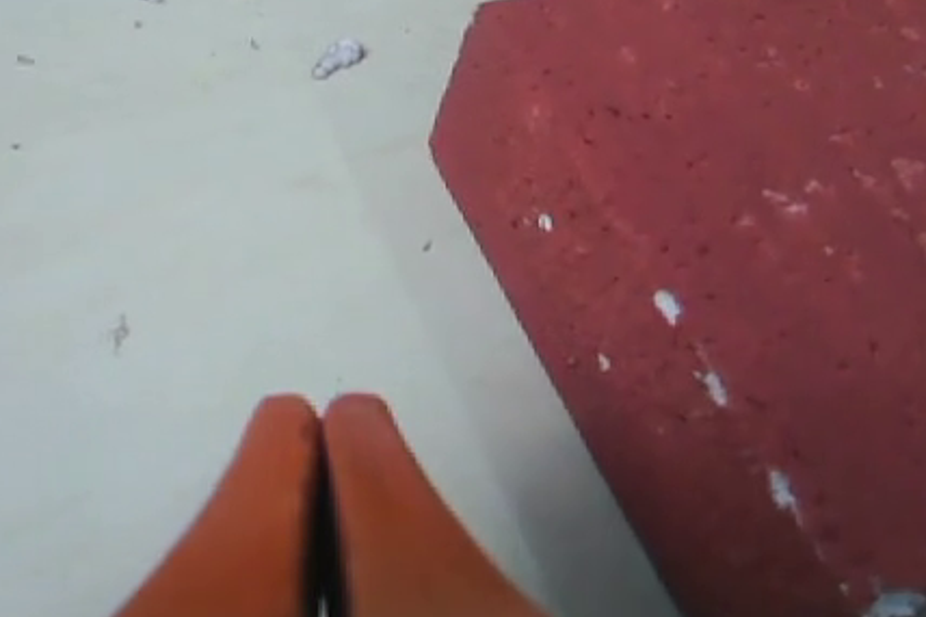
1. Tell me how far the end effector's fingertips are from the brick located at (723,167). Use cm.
approx. 10.2 cm
